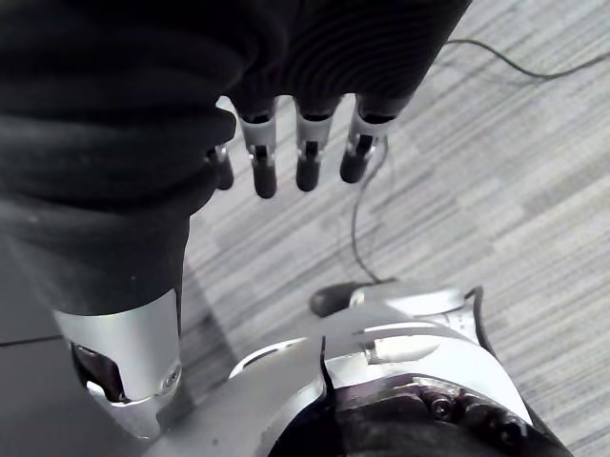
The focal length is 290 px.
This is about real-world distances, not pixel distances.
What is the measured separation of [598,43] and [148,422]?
2.588 feet

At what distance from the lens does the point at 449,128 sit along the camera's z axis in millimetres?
529

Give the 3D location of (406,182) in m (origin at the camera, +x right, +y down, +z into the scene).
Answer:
(0.207, -0.106, 0.543)

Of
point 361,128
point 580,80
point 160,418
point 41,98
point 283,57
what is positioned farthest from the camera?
point 580,80

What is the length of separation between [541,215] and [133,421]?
611mm

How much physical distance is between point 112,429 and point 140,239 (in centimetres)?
40.2

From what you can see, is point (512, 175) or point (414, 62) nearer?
point (414, 62)

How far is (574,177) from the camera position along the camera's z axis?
469 millimetres

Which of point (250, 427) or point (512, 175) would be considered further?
point (512, 175)

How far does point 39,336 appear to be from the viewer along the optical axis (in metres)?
0.32

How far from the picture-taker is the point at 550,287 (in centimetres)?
46.6

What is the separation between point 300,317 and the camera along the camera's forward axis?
0.58 meters

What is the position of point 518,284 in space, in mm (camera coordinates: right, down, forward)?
(372, 77, 479)

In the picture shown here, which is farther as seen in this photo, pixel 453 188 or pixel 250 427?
pixel 453 188

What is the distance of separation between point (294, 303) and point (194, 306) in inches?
9.27

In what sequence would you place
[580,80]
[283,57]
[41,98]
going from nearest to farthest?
[41,98], [283,57], [580,80]

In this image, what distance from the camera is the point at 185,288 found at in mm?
659

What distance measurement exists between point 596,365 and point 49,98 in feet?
2.24

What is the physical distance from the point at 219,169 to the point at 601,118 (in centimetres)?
64.9

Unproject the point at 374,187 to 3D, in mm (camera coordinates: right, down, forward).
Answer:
(150, -101, 560)

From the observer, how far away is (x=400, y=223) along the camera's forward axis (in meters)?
0.54

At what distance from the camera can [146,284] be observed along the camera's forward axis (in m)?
0.06

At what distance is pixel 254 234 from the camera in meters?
0.62
